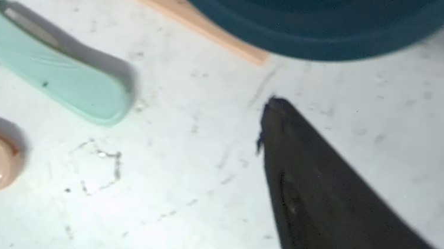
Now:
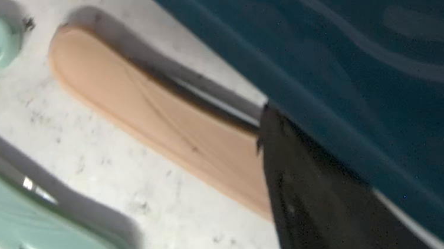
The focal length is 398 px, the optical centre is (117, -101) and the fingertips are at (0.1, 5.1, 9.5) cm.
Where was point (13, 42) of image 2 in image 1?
out of view
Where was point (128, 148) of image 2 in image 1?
[131, 12]
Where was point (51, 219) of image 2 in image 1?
[69, 61]
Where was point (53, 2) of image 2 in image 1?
out of view
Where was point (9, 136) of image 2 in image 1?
[37, 9]
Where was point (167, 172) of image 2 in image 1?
[159, 28]
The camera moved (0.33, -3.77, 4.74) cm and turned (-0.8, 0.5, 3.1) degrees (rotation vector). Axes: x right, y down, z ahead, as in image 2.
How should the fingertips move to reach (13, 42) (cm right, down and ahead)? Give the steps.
In image 1: out of view, so can't triangulate
Depth by eye ≈ 16.0 cm
Right of the camera ≈ -4.2 cm
Down from the camera ≈ 5.3 cm
From the fingertips = (right, down, depth) − fingertips = (-4.2, 5.3, 16.0) − (0.1, 5.1, 9.5) = (-4.3, 0.2, 6.5) cm
Between the fingers? no
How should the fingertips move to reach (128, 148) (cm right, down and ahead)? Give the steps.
In image 1: (131, 12)
Lens distortion: small
Corrected for the turn = (131, 12) rotated by (0.8, -0.5, -3.1) degrees = (133, 5)
Shift in y = 5 − 148 = -143 px
Pixels from centre = 5 − (-101) = 106 px
Depth = (focal length × move down − pixels from centre × move ahead) ÷ shift = (398 × (-3.77) − 106 × 4.74) ÷ (-143) = (-1500.46 − 502.44) ÷ (-143) = -2002.9 ÷ (-143) = 14.0 cm
Right of the camera ≈ 0.4 cm
Down from the camera ≈ 8.2 cm
From the fingertips = (right, down, depth) − fingertips = (0.4, 8.2, 14.0) − (0.1, 5.1, 9.5) = (0.3, 3.1, 4.5) cm
Between the fingers? no
